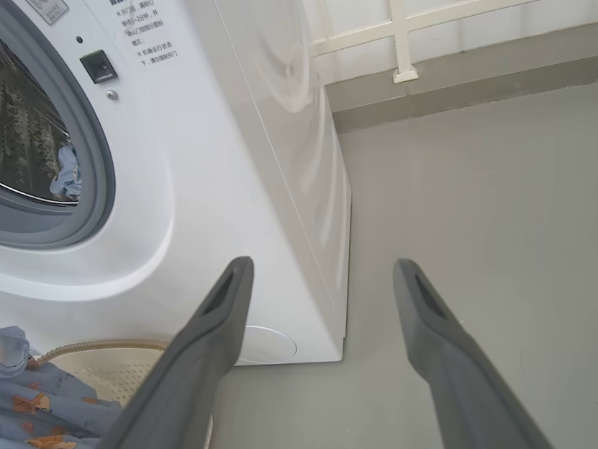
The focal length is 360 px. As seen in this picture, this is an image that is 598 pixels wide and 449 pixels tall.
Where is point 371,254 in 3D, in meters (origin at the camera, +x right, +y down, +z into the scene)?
(0.133, 0.053, 0.641)

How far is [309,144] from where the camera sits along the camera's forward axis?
1.538 ft

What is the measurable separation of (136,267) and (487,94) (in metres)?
0.863

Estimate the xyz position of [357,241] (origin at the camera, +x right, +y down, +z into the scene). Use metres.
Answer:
(0.111, 0.033, 0.671)

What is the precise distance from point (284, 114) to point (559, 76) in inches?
31.16

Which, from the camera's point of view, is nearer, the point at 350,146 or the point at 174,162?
the point at 174,162

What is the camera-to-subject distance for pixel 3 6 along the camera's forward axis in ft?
0.769

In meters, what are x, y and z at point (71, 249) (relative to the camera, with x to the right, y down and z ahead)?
(-0.265, 0.028, 0.416)

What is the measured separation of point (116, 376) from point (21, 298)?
17.2 cm

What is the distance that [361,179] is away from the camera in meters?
0.798

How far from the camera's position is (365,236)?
0.676m

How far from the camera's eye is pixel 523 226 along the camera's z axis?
574mm

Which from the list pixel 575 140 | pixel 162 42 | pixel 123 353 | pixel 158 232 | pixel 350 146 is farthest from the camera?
pixel 350 146

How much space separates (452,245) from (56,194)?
60.5 centimetres

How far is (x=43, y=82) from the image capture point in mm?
274

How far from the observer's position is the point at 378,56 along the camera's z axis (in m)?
0.943

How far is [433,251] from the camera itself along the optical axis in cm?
60.1

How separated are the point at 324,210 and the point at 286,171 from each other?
0.149 meters

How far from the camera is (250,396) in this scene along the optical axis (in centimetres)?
52.7

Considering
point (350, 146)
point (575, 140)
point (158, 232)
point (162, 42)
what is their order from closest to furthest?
point (162, 42)
point (158, 232)
point (575, 140)
point (350, 146)

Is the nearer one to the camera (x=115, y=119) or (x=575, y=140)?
(x=115, y=119)

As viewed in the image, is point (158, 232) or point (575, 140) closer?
point (158, 232)
